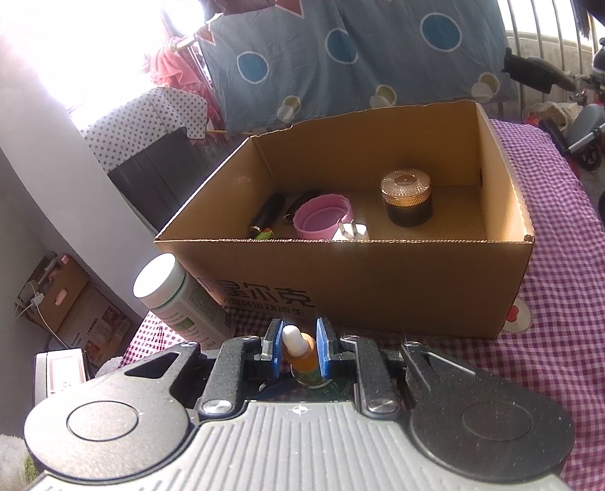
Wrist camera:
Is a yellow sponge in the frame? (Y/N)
N
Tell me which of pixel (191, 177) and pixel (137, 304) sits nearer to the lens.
pixel (137, 304)
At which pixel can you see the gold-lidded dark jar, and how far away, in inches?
(407, 200), 10.2 inches
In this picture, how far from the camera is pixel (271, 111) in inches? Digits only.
59.1
